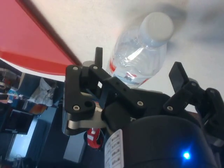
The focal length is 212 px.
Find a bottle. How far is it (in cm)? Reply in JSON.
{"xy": [143, 52], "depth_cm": 23.9}
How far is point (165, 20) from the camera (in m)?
0.20
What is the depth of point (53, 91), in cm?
213.0
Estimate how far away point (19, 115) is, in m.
2.95
